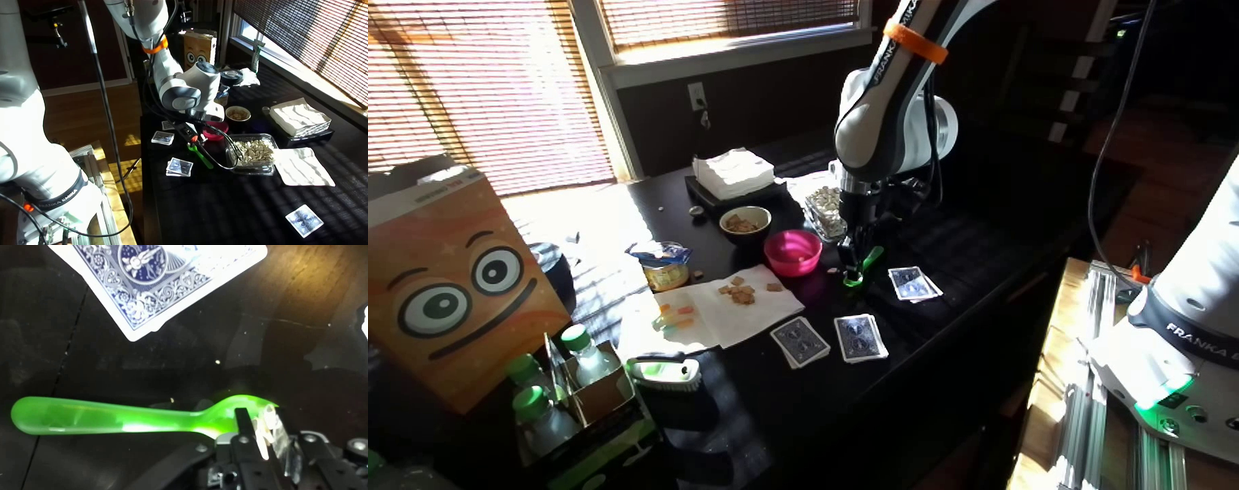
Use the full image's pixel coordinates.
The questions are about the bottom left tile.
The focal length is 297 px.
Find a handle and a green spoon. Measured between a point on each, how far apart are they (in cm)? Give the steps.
Handle: pixel (81, 416), depth ≈ 16.5 cm
Green spoon: pixel (144, 419), depth ≈ 17.0 cm
Gap in the image plane ≈ 3.4 cm
Depth gap = 17.0 - 16.5 = 0.5 cm
Distance = √(gap in the image plane² + depth gap²) = √(3.4² + 0.5²) = 3.4 cm
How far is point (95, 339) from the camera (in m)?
0.161
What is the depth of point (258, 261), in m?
0.161
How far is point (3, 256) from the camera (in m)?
0.143
